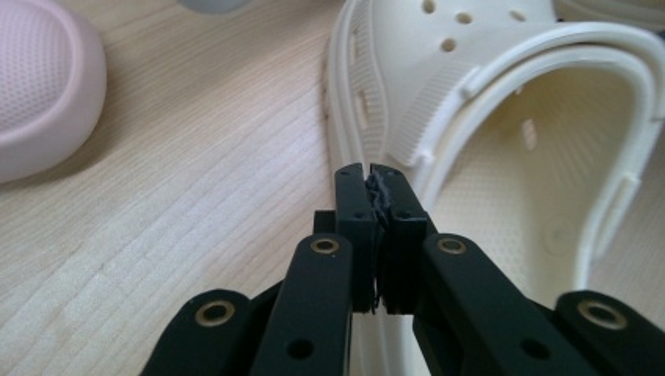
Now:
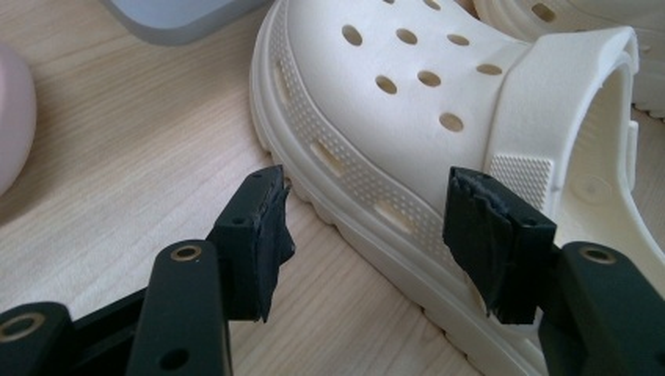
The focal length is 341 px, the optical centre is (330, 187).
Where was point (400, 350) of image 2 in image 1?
hidden
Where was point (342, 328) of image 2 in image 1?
hidden
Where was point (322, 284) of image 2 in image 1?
hidden
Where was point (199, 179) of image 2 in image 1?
[242, 134]
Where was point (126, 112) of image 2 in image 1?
[177, 74]
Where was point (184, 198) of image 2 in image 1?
[229, 150]
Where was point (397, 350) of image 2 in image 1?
hidden
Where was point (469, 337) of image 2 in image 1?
hidden
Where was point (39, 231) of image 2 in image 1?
[112, 175]
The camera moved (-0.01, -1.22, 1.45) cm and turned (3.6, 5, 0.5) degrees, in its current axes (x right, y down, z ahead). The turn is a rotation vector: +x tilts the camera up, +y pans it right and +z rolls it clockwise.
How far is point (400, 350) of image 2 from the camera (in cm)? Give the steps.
Match in image 1: hidden, so can't triangulate
Estimated depth ≈ 15.6 cm
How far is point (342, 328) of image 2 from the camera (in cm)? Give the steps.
Match in image 1: hidden, so can't triangulate
Estimated depth ≈ 15.2 cm
